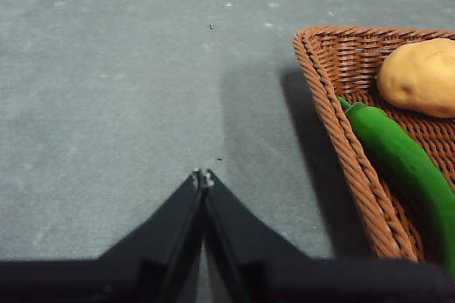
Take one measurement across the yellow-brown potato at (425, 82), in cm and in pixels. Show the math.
Actual size: about 6.0 cm
Edges: (425, 40), (425, 113)
Size in pixels = 113 - 40 = 73 px
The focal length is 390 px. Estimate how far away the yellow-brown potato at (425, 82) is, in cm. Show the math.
Depth = focal length * actual size / size in pixels = 390 * 6.0 / 73 = 32.1 cm
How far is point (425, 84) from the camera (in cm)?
30.8
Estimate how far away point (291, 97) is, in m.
0.378
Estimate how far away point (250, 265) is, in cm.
6.4
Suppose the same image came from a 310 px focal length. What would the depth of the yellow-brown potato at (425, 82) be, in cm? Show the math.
Depth = focal length * actual size / size in pixels = 310 * 6.0 / 73 = 25.5 cm
